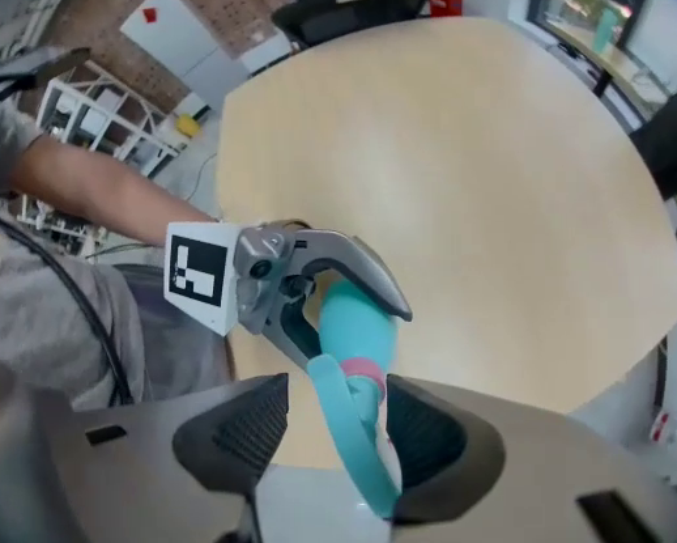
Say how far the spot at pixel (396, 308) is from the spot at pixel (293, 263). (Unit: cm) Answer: 9.5 cm
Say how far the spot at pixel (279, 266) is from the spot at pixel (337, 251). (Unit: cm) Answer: 5.1 cm
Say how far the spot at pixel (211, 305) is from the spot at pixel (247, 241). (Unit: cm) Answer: 6.6 cm
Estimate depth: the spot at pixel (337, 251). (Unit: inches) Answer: 6.3 in
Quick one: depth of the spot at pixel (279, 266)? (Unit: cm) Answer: 16.3 cm
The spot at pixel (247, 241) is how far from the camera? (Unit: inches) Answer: 5.9 in
